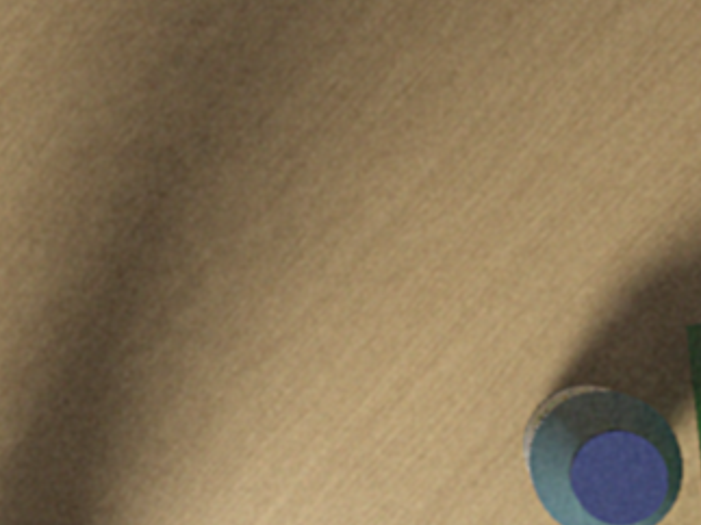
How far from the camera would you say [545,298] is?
0.48m

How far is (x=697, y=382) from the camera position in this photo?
0.45 m

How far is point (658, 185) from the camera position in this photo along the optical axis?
1.561ft

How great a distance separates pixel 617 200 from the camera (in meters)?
0.48

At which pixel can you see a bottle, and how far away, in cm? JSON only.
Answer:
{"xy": [602, 463], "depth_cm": 34.1}

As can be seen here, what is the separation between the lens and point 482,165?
1.598ft
